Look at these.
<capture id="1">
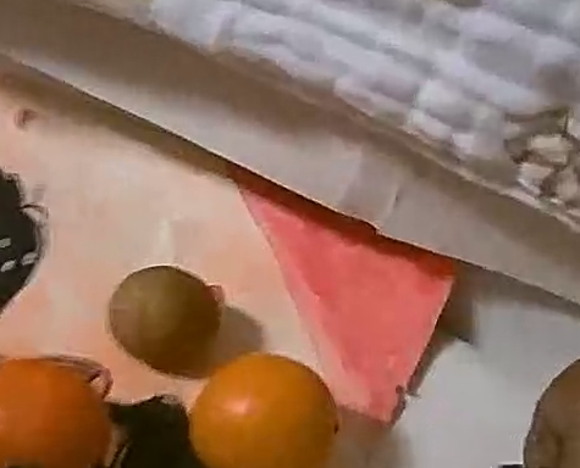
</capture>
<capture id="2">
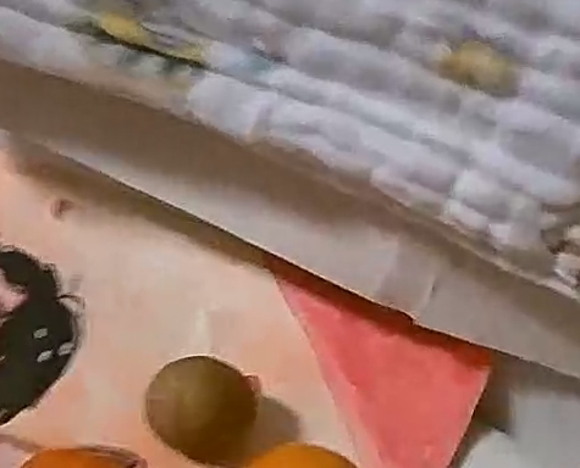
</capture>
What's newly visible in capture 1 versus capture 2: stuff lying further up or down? down
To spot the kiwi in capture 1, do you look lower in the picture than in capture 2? no
